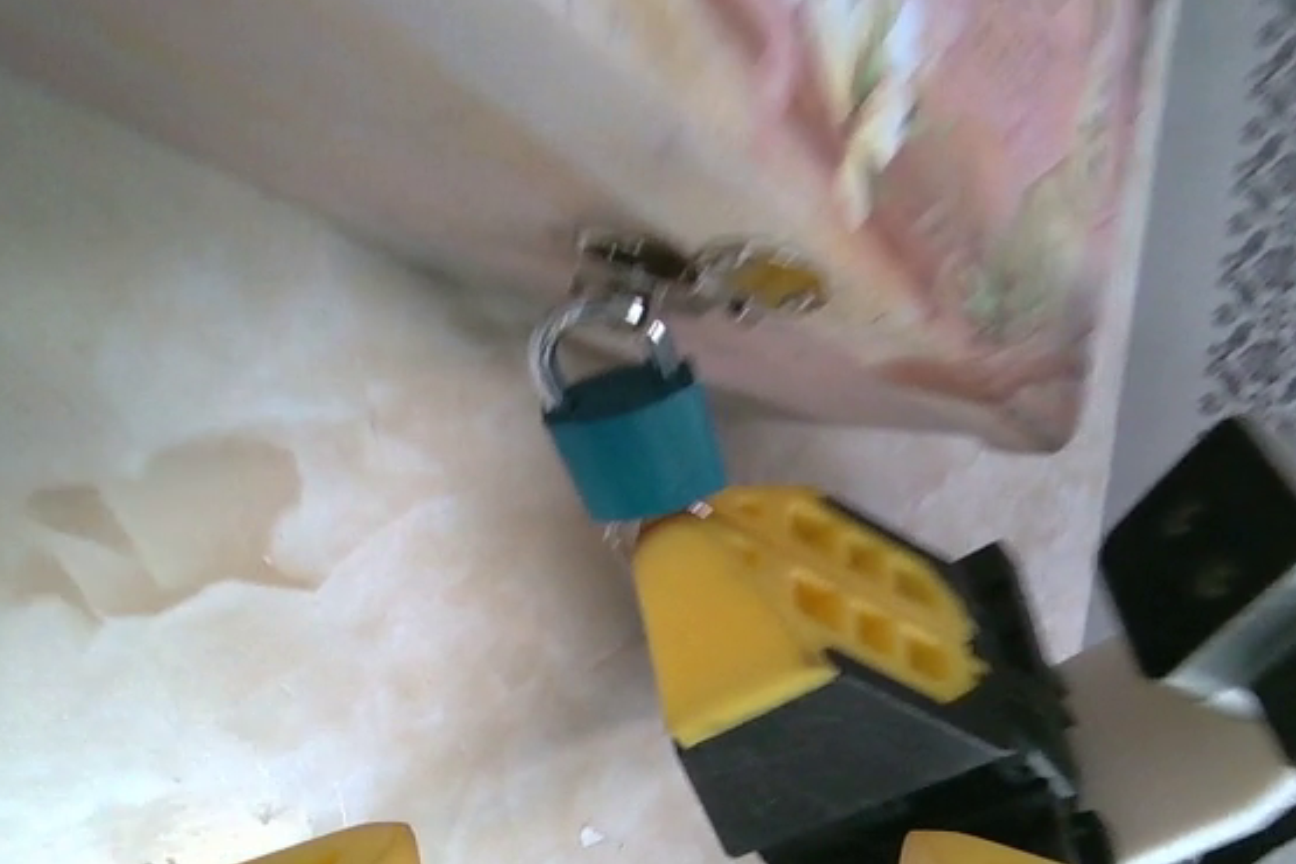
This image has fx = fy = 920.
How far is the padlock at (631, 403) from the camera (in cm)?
14.3
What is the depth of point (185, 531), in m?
0.139
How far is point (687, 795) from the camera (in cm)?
25.9
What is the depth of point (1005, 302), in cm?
15.8
